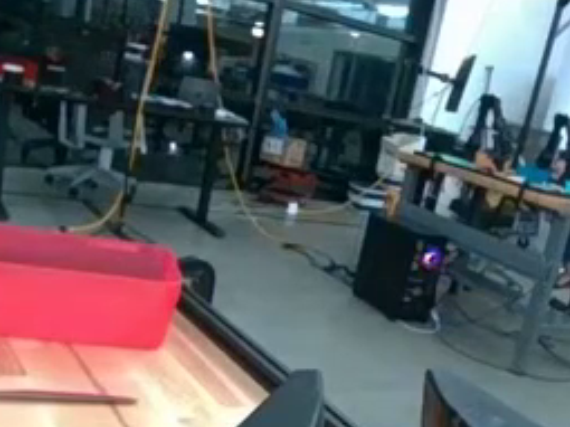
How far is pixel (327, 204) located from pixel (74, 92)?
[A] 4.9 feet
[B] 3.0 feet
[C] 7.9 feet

C

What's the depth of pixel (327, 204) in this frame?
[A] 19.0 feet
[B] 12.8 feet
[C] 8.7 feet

A

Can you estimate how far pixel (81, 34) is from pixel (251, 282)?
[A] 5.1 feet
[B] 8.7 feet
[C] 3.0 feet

A

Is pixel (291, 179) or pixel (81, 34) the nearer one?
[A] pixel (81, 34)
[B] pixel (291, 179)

A

